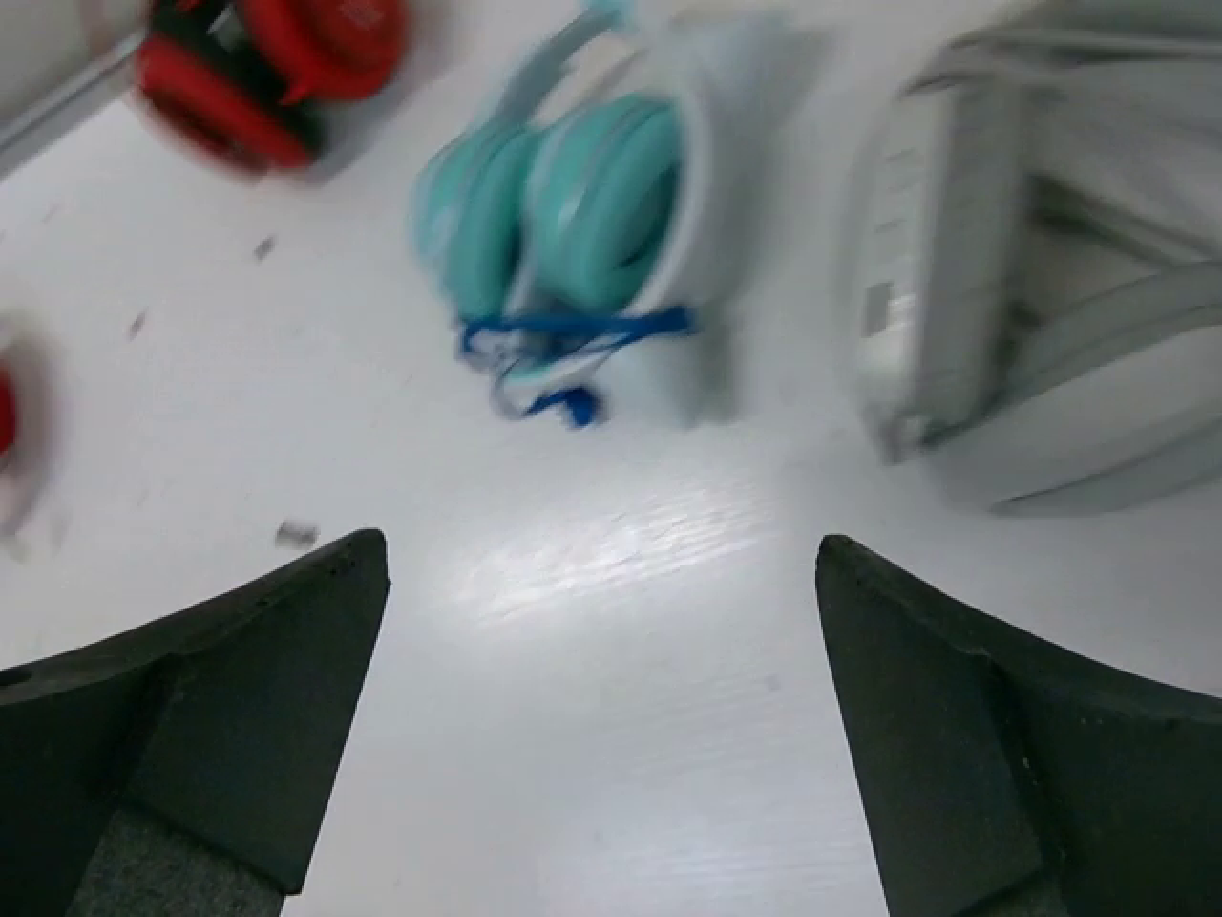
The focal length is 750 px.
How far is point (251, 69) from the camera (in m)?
0.350
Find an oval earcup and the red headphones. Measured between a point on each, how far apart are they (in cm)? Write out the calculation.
Oval earcup: pixel (337, 48), depth ≈ 35.0 cm
Red headphones: pixel (231, 71), depth ≈ 34.7 cm
Gap across the image ≈ 5.0 cm
Depth gap = 35.0 - 34.7 = 0.3 cm
Total distance = √(gap across the image² + depth gap²) = √(5.0² + 0.3²) = 5.0 cm
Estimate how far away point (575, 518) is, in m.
0.360
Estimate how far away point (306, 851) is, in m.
0.114
